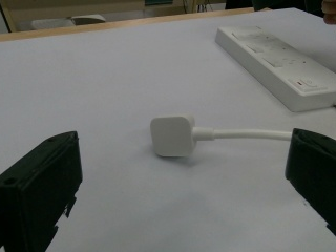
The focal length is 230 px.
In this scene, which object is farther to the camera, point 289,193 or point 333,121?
point 333,121

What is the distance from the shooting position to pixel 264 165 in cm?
21.1

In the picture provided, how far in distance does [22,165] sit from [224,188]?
0.157 metres

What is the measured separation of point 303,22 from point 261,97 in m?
0.381

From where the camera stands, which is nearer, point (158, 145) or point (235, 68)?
point (158, 145)

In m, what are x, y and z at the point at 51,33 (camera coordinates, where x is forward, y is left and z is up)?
(0.436, 0.230, 0.180)

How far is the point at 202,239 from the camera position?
0.514 feet

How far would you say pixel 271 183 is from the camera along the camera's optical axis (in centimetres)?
19.7

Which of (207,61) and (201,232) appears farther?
(207,61)

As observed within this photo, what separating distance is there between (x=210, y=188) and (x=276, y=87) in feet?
0.581

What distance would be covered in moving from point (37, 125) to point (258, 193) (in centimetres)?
21.7

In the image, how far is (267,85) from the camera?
30.8 centimetres

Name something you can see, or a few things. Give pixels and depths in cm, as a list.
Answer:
- plug (173,135): 19.4 cm

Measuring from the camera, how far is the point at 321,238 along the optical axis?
16.5 centimetres

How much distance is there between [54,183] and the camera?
7.0cm

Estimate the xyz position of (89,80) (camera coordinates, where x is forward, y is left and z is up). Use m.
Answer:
(0.293, 0.102, 0.059)

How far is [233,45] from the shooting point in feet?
1.203

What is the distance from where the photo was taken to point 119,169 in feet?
0.637
